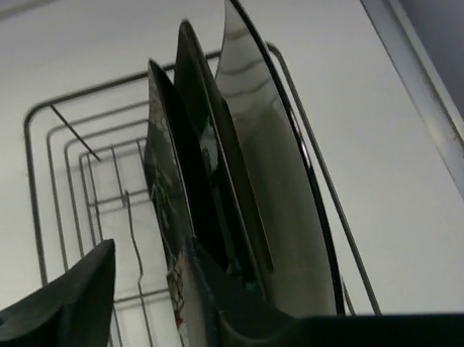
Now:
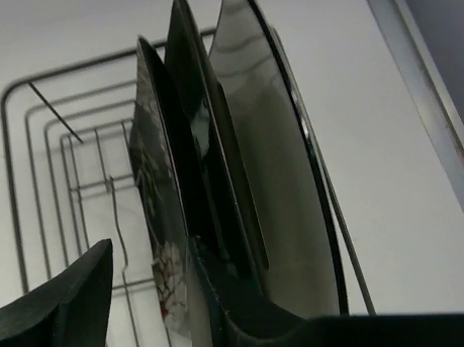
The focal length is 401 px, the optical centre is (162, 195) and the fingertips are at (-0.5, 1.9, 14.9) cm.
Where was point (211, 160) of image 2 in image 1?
[219, 175]
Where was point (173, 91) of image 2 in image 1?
[181, 107]
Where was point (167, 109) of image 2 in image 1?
[175, 127]
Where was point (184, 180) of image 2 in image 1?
[193, 191]
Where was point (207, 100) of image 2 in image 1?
[212, 118]
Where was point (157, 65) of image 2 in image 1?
[166, 86]
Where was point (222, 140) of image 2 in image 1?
[226, 154]
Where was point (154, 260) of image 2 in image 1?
[168, 271]
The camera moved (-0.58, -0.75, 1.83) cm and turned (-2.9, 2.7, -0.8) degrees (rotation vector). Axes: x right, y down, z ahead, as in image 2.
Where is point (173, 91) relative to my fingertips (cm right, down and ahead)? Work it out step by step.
In image 1: (181, 107)
Lens distortion: small
With the camera's turn undone = (181, 107) rotated by (2.9, -2.7, 0.8) degrees = (164, 86)
Disparity in x = 164 - 173 = -9 px, too small to triangulate
Depth: about 24.5 cm
Right of the camera = (x - centre x) * depth / focal length = (173 - 162) * 24.5 / 401 = 0.7 cm
Down from the camera = (y - centre y) * depth / focal length = (91 - 195) * 24.5 / 401 = -6.4 cm
From the fingertips = (right, down, depth) - fingertips = (0.7, -6.4, 24.5) - (-0.5, 1.9, 14.9) = (1.2, -8.3, 9.6) cm
Between the fingers? no
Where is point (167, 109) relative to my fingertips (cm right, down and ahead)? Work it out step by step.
In image 1: (175, 127)
Lens distortion: small
With the camera's turn undone = (175, 127) rotated by (2.9, -2.7, 0.8) degrees = (157, 106)
Disparity in x = 157 - 167 = -10 px
Pixels from centre = 157 - 162 = -5 px
Depth = (focal length * move right - pixels from centre * move ahead) / disparity = (401 * (-0.58) - (-5) * 1.83) / (-10) = (-232.58 - (-9.15)) / (-10) = -223.43 / (-10) = 22.3 cm
Right of the camera = (x - centre x) * depth / focal length = (167 - 162) * 22.3 / 401 = 0.3 cm
Down from the camera = (y - centre y) * depth / focal length = (109 - 195) * 22.3 / 401 = -4.8 cm
From the fingertips = (right, down, depth) - fingertips = (0.3, -4.8, 22.3) - (-0.5, 1.9, 14.9) = (0.8, -6.7, 7.4) cm
Between the fingers? no
